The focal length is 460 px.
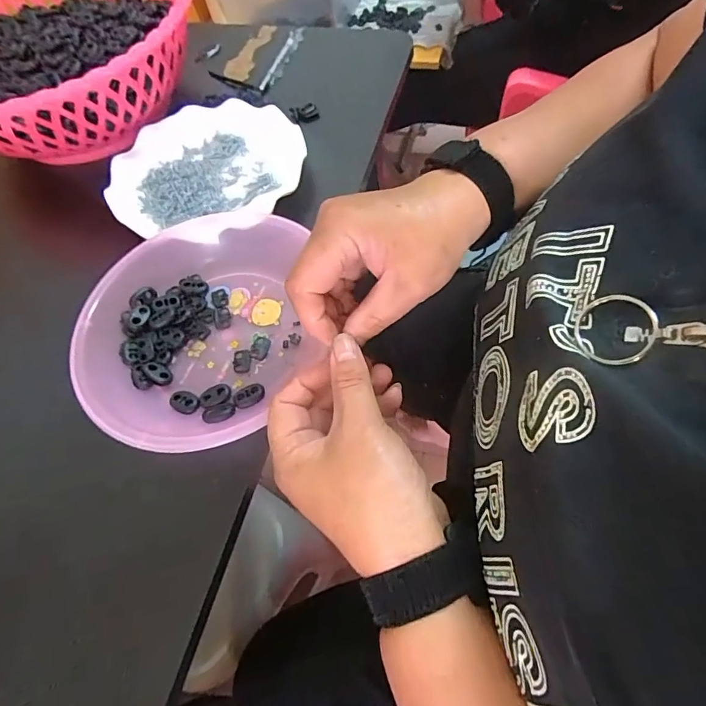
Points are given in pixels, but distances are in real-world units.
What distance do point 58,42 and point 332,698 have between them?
2.105 feet

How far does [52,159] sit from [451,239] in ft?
1.421

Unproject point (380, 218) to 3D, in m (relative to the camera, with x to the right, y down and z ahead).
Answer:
(0.015, -0.073, 0.241)

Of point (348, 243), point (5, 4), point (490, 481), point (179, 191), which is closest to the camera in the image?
point (490, 481)

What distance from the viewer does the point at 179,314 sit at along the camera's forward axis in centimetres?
37.1

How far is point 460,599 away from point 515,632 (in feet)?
0.088

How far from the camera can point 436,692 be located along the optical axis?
0.196m

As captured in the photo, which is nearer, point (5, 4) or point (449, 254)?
point (449, 254)

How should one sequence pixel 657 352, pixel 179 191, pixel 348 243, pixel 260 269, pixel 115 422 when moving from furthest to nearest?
pixel 179 191
pixel 260 269
pixel 115 422
pixel 348 243
pixel 657 352

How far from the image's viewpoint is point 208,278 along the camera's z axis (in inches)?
15.70

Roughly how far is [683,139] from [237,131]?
41.2 cm

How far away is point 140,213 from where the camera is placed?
0.424 m

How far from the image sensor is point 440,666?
0.650 ft

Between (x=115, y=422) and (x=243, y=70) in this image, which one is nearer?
(x=115, y=422)

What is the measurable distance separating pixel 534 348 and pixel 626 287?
0.141 feet

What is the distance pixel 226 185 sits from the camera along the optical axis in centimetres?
44.6

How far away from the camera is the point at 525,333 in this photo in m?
0.206

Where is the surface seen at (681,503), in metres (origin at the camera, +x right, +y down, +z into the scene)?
(0.096, 0.043, 0.133)

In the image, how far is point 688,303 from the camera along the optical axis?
0.159 meters

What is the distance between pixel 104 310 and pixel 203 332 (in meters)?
0.073

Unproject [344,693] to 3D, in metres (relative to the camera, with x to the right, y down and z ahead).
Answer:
(-0.006, 0.292, 0.431)

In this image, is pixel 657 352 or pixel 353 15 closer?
pixel 657 352

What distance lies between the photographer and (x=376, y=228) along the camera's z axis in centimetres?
24.0
